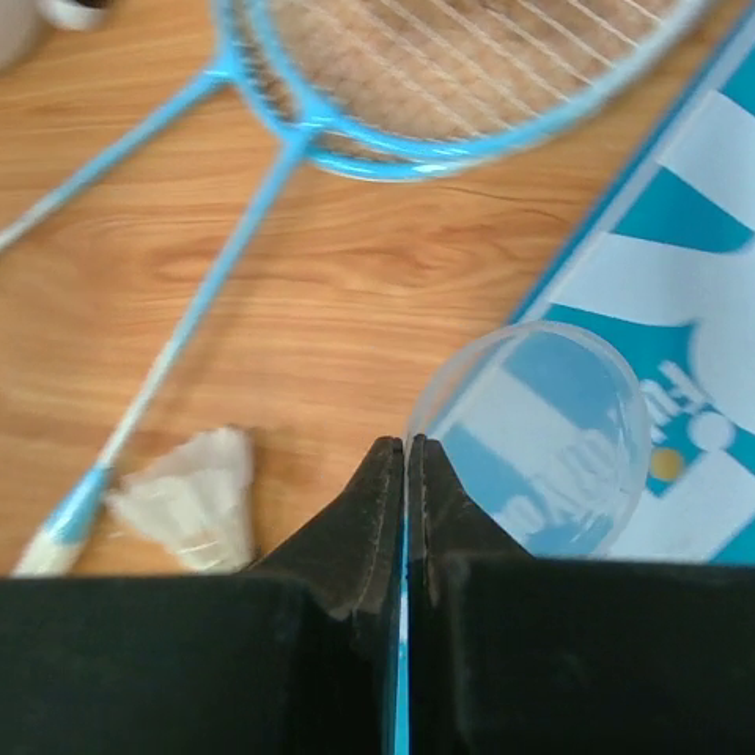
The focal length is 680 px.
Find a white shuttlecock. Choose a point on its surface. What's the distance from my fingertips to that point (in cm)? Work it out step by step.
Where the fingertips would meet: at (378, 455), depth ≈ 14.9 cm
White shuttlecock: at (183, 502), depth ≈ 28.6 cm
Ahead = object depth − fingertip depth = 28.6 − 14.9 = 13.7 cm
Right of the fingertips ≈ -8.8 cm
Down from the fingertips ≈ 3.7 cm
Total distance = √(ahead² + right² + down²) = √(13.7² + (-8.8)² + 3.7²) = 16.7 cm
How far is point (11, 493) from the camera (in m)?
0.407
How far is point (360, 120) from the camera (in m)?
0.269
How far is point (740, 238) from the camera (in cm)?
22.1
